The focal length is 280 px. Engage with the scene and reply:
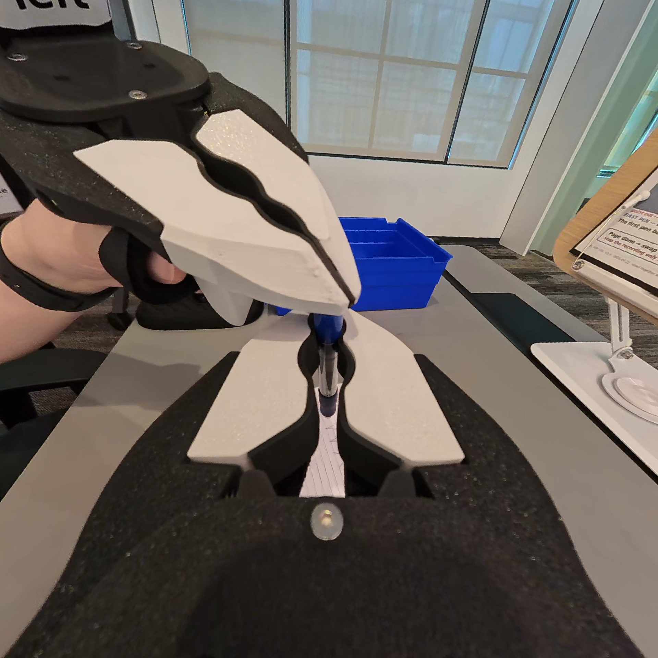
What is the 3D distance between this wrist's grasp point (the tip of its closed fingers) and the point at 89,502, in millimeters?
257

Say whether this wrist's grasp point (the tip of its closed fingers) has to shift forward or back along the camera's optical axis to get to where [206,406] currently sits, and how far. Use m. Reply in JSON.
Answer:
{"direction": "back", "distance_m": 0.069}

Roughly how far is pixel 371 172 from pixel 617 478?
9.548ft

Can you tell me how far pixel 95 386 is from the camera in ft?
1.029

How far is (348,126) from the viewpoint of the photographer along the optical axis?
246.5 cm

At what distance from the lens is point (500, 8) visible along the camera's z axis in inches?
85.97

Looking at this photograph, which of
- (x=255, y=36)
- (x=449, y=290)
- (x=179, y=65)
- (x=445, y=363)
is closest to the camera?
(x=179, y=65)

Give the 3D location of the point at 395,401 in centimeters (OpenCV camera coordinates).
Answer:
(1.8, 2.0, 7.6)

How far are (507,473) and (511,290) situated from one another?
636mm

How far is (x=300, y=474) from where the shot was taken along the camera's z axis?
248mm

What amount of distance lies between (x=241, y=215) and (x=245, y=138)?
4.2 cm

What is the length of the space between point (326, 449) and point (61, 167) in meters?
0.262

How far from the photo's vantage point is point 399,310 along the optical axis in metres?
0.488

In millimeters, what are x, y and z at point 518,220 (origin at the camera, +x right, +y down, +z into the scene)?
(2068, -1179, 3010)

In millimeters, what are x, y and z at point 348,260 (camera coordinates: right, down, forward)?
(6, -22, 90)

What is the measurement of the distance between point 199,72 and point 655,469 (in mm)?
474

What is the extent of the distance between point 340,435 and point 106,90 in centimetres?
13.5

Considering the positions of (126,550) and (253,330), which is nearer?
(126,550)

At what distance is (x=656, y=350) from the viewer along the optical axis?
1.700 meters

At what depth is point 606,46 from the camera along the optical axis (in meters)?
2.168

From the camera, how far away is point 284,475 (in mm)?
73

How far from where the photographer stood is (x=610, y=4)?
2139mm

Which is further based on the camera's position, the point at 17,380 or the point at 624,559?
the point at 17,380

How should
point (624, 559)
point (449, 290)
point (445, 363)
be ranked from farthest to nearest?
point (449, 290) → point (445, 363) → point (624, 559)

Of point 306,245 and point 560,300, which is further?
point 560,300

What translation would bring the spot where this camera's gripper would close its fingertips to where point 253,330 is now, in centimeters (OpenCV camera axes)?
(-11.2, 1.3, 27.2)

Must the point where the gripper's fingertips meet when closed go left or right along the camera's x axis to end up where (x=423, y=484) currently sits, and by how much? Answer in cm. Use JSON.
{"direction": "right", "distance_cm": 2.1}
